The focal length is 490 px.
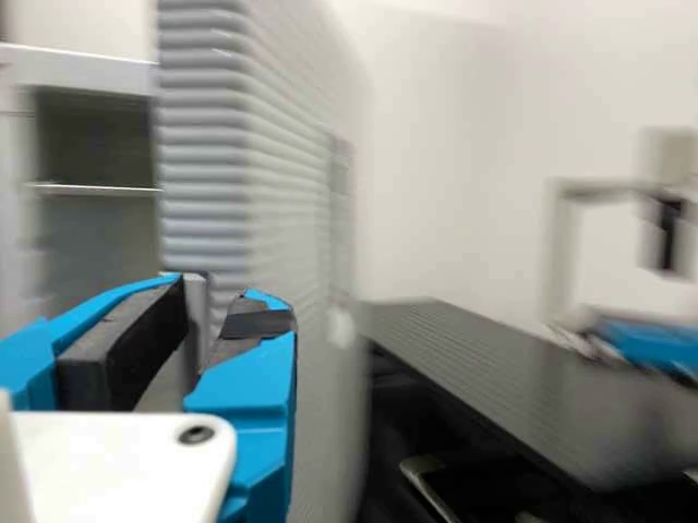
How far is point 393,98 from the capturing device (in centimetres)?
79.6

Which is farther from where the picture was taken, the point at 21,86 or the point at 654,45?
the point at 654,45

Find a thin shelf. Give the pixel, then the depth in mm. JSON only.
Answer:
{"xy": [98, 191], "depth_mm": 416}

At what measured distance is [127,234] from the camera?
0.438 meters

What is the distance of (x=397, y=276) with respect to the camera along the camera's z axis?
85.5cm

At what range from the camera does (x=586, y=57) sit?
72.8 cm

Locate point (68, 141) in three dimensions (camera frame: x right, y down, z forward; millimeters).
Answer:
(-242, -102, 430)

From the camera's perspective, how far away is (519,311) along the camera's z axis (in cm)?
88.8

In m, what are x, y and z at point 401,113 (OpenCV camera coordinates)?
(0.092, -0.237, 0.808)

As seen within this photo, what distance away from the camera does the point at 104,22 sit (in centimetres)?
62.5

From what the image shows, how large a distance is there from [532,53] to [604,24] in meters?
0.110

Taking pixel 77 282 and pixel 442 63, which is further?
pixel 442 63

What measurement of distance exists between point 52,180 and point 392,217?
53.2 cm

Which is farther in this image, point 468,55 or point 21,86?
point 468,55

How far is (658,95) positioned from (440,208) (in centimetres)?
34.9

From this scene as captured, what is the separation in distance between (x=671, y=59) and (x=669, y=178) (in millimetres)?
174

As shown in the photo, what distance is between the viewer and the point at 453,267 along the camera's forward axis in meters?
0.886

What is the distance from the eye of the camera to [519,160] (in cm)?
82.9
